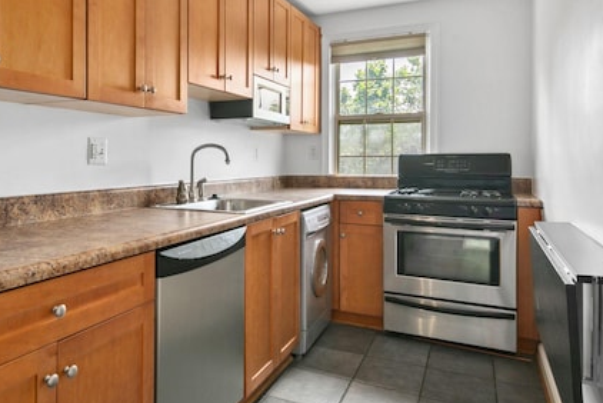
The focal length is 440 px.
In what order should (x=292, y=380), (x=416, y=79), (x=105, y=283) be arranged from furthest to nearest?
1. (x=416, y=79)
2. (x=292, y=380)
3. (x=105, y=283)

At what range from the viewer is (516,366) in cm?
280

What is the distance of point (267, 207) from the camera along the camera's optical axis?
2240 millimetres

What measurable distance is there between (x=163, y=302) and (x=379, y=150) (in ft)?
9.54

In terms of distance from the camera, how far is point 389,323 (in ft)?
10.3

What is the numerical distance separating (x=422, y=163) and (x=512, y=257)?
0.93 metres

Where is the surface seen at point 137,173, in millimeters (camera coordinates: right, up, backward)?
(-852, 144, -2216)

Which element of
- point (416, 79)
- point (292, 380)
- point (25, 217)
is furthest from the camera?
point (416, 79)

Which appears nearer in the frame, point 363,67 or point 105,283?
point 105,283

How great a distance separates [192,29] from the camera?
2.09 meters

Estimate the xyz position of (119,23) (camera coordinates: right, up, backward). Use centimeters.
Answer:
(-70, 69, -164)

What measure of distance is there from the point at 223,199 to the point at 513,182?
2.21 metres

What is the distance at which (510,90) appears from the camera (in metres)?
3.57

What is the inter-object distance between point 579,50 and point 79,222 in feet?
6.35

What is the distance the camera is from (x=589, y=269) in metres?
1.05

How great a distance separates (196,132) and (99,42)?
1.19 meters

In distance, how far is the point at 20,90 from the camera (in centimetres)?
128

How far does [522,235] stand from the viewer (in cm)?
290

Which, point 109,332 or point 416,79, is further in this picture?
point 416,79

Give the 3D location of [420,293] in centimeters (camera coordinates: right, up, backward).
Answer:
(77, -61, -304)

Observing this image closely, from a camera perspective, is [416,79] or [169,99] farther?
[416,79]

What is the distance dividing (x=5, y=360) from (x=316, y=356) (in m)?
2.08

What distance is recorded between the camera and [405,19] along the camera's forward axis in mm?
3783
